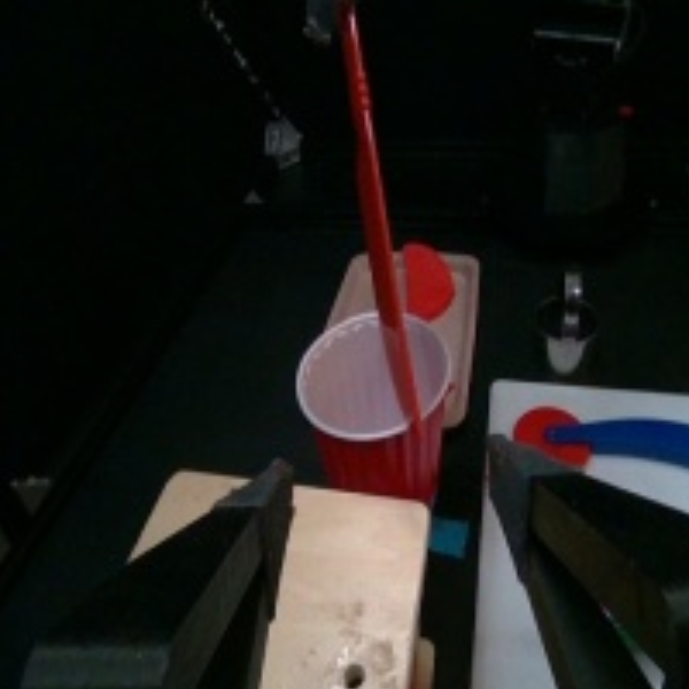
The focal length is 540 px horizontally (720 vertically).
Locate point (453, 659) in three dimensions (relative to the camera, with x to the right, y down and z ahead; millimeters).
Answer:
(71, 154, 338)

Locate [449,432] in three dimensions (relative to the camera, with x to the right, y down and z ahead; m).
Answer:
(0.093, 0.059, 0.470)

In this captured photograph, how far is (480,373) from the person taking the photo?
0.515 m

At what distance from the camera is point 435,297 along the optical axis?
59.2 centimetres

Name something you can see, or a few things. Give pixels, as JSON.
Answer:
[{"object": "knife", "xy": [370, 204]}]

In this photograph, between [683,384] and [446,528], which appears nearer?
[446,528]

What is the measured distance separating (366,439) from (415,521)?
6.2 cm

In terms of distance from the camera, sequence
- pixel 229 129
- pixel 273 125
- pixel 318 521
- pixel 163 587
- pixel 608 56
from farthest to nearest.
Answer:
1. pixel 273 125
2. pixel 229 129
3. pixel 608 56
4. pixel 318 521
5. pixel 163 587

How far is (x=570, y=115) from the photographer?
656 millimetres

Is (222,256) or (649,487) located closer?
(649,487)

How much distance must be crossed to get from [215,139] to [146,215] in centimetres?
16.4

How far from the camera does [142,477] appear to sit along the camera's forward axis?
1.568 ft

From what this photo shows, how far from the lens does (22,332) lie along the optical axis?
0.449 metres

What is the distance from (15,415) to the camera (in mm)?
444

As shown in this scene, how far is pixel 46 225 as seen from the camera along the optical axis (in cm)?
47.1

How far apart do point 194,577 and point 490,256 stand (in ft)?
1.980

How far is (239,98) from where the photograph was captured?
0.773m

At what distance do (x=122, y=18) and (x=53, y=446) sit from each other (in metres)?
0.320
